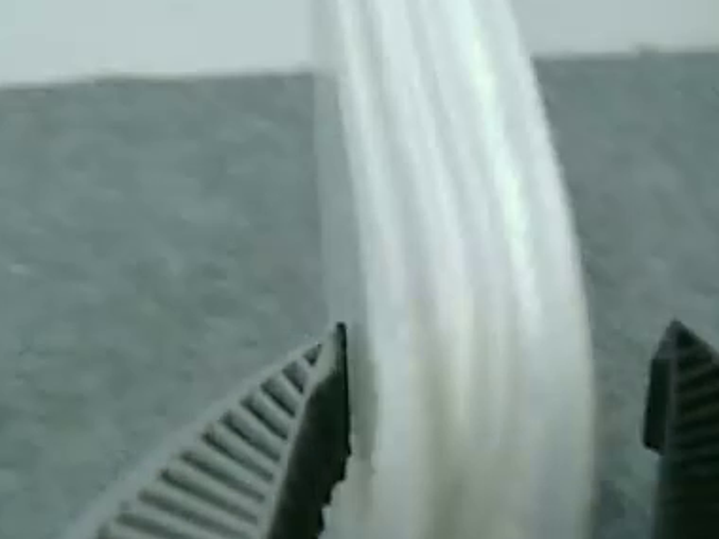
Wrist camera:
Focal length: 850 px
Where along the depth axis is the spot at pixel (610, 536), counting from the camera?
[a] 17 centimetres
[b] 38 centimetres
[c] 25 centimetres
c
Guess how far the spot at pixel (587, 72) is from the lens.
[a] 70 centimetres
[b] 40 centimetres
b
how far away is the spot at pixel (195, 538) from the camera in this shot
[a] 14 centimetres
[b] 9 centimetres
b
